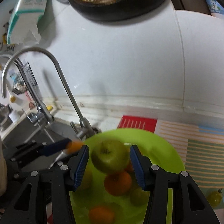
Question: the spot at x=145, y=130 or the green apple seen at x=110, y=158 nearer to camera
Answer: green apple seen at x=110, y=158

Question: For the spot at x=108, y=176 and the spot at x=94, y=56, which is farther from the camera?
Answer: spot at x=94, y=56

Question: Estimate the distance from the camera to the green plate seen at x=173, y=155. [cm]
Answer: 14.1

Question: Is the camera closer to the spot at x=52, y=120 than to the spot at x=191, y=166? Reply YES or NO.
Answer: NO

Question: Estimate the camera's range to the spot at x=162, y=109. [cm]
Answer: 21.4

